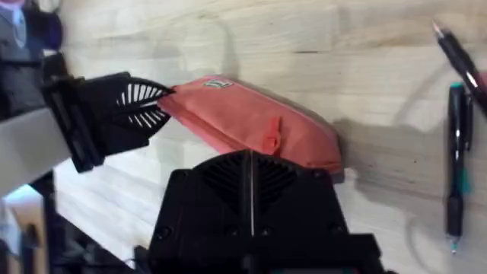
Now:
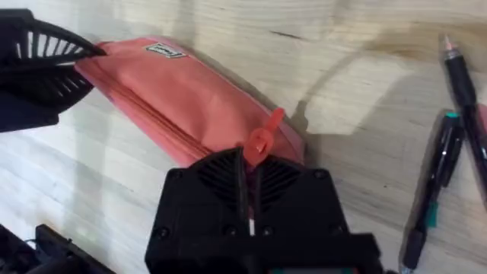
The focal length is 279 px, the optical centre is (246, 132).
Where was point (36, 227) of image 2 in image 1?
[135, 249]
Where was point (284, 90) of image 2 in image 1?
[311, 96]
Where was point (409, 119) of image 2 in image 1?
[422, 97]
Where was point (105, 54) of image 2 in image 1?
[176, 92]
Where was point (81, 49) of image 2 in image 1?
[160, 91]
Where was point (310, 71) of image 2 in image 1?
[330, 76]
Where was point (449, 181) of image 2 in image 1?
[471, 145]
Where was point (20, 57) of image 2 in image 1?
[123, 102]
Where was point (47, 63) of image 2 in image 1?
[139, 105]
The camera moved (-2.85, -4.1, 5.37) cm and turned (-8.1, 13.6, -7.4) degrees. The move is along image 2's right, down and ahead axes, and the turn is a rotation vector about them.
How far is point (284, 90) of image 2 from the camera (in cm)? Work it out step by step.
In image 1: (311, 96)
Lens distortion: small
Corrected for the turn = (311, 96) rotated by (8.1, -13.6, 7.4) degrees = (251, 61)
Parallax in x = 251 - 284 = -33 px
Pixels from centre = 251 - 246 = 5 px
Depth = (focal length × move right - pixels from centre × move ahead) / parallax = (279 × (-2.85) - 5 × 5.37) / (-33) = (-795.15 - 26.85) / (-33) = -822 / (-33) = 24.9 cm
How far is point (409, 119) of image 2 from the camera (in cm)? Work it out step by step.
In image 1: (422, 97)
Lens distortion: small
Corrected for the turn = (422, 97) rotated by (8.1, -13.6, 7.4) degrees = (348, 79)
Parallax in x = 348 - 409 = -61 px
Pixels from centre = 348 - 246 = 102 px
Depth = (focal length × move right - pixels from centre × move ahead) / parallax = (279 × (-2.85) - 102 × 5.37) / (-61) = (-795.15 - 547.74) / (-61) = -1342.89 / (-61) = 22.0 cm
